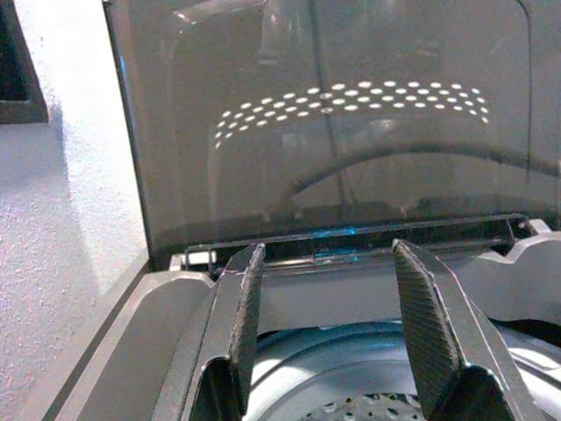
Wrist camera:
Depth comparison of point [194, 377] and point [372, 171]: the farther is point [372, 171].
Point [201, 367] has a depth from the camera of 0.07 m.
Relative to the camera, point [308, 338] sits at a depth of 0.40 m.
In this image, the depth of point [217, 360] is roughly 0.07 m.
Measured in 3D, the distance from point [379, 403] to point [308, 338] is 0.14 m.
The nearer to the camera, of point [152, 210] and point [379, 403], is point [152, 210].
